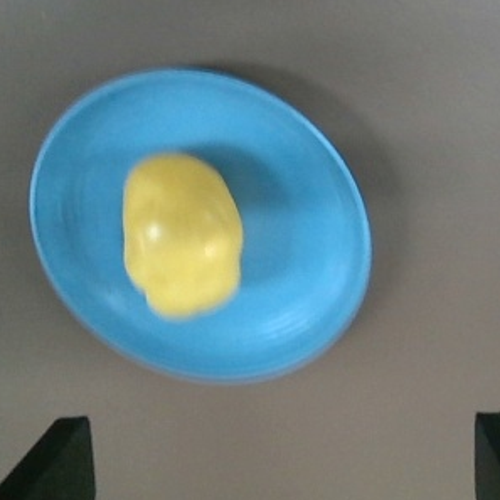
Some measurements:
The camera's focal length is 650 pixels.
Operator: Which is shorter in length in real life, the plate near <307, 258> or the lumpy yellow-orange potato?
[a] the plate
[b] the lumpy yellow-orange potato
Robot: [b]
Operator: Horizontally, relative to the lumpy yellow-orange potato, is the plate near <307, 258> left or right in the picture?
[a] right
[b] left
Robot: [a]
